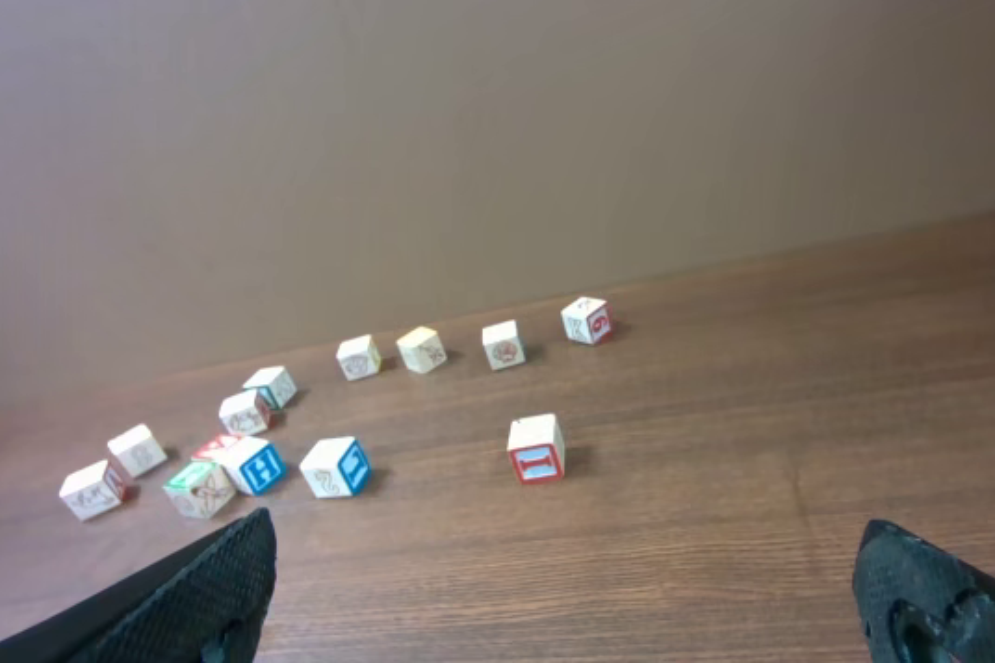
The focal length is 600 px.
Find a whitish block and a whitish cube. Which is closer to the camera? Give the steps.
Whitish block: at (136, 450), depth ≈ 51.3 cm
Whitish cube: at (197, 489), depth ≈ 43.0 cm
Comparison: 43.0 < 51.3
Answer: whitish cube
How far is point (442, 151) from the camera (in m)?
0.575
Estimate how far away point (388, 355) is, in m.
0.607
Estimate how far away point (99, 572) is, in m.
0.412
